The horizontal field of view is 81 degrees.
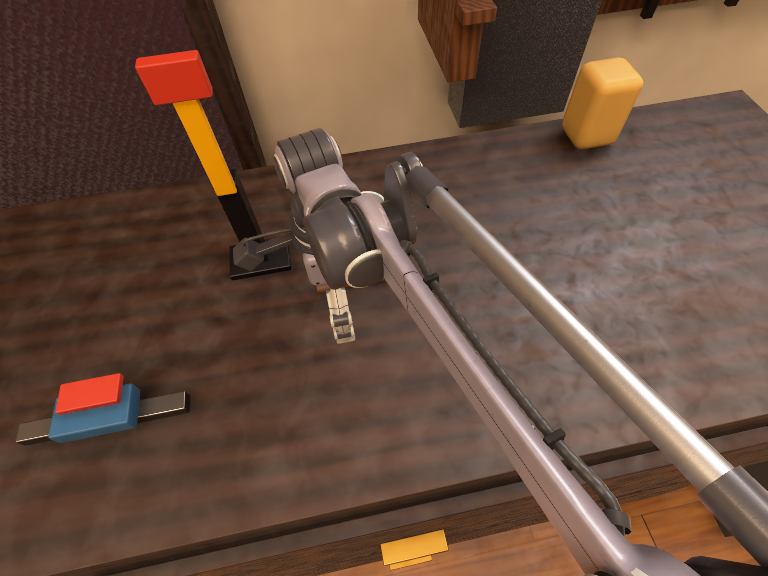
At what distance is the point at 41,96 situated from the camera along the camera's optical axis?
3.222 ft

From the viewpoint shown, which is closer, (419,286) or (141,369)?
(419,286)

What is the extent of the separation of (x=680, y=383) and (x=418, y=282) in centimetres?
46.5

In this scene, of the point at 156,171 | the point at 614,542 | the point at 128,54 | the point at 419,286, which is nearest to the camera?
the point at 614,542

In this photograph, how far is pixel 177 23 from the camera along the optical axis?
91.7 cm

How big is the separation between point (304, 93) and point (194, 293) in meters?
0.758

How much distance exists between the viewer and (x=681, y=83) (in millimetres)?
1431

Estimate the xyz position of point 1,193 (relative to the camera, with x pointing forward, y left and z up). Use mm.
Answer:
(1161, 984, 243)

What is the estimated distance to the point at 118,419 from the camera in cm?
52.4

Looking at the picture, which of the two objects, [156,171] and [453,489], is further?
[156,171]

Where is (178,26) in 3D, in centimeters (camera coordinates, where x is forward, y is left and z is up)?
(92.2, 42.0, 53.4)

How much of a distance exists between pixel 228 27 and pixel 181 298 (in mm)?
720

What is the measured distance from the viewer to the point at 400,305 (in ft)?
2.110

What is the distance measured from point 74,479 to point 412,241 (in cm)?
49.9

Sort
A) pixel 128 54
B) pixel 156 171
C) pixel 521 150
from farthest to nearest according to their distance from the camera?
pixel 156 171
pixel 128 54
pixel 521 150

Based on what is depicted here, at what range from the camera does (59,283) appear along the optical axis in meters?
0.684

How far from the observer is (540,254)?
2.241 ft

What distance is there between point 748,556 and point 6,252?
1.895 m

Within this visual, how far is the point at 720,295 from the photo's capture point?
634 millimetres

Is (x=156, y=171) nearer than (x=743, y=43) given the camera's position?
Yes

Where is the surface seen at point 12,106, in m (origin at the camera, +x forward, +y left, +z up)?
(0.988, 0.813, 0.397)

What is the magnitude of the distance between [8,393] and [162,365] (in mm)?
198

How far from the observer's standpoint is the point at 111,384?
1.762 feet
